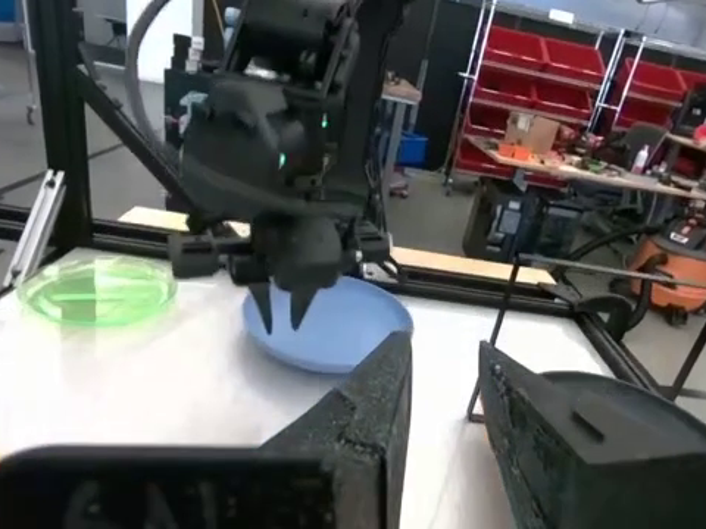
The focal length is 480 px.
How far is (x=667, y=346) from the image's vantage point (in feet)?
7.745

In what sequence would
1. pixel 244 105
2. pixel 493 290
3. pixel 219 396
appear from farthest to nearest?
1. pixel 493 290
2. pixel 219 396
3. pixel 244 105

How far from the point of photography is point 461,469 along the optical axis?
40.3cm

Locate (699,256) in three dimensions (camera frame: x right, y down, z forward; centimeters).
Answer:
(196.1, -4.7, 253.0)

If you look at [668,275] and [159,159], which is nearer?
[159,159]

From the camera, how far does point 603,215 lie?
3.401 metres

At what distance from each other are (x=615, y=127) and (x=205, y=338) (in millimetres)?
4553

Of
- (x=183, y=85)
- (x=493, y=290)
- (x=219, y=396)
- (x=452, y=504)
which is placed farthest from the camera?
(x=183, y=85)

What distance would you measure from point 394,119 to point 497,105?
166.1 centimetres

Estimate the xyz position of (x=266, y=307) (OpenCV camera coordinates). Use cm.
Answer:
(-7.7, 3.9, 43.9)

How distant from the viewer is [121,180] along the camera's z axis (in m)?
3.057

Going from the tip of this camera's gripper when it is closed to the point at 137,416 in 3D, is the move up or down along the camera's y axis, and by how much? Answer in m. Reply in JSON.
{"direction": "down", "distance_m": 0.108}

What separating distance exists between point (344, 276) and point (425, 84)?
3.729 metres

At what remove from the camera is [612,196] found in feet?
11.217

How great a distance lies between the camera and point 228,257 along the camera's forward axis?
374 millimetres

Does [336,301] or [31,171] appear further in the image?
[31,171]

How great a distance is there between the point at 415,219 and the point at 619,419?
137.02 inches

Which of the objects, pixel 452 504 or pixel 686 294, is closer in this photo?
pixel 452 504

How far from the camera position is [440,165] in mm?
4312

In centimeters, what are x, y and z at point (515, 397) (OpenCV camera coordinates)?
(2.7, 2.2, 7.7)

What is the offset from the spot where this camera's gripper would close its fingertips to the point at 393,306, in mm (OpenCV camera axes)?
(31, 32, 476)

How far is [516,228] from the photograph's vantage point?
2832mm

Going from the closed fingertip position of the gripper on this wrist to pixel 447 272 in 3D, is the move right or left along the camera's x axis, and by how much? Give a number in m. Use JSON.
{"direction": "right", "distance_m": 0.129}

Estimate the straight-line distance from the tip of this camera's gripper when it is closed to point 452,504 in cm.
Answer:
31.8

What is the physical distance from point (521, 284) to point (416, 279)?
17.8 cm

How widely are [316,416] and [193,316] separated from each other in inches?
20.43

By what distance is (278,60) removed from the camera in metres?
0.323
